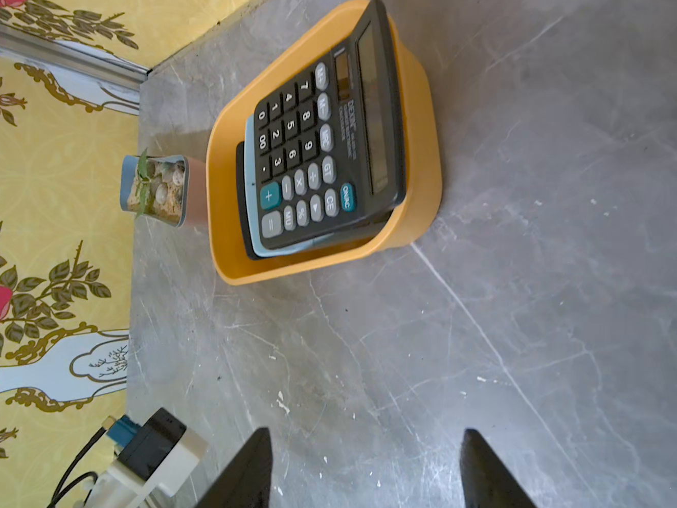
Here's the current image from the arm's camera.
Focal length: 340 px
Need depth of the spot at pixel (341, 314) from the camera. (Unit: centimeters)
The camera is 32.6 cm from the spot at pixel (341, 314).
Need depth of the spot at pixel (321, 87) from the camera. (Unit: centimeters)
The camera is 24.6 cm from the spot at pixel (321, 87).
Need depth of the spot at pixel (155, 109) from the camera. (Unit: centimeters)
The camera is 67.4 cm from the spot at pixel (155, 109).
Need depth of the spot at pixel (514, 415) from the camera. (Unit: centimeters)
The camera is 21.7 cm from the spot at pixel (514, 415).
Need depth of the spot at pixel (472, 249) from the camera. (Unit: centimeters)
The camera is 24.0 cm from the spot at pixel (472, 249).
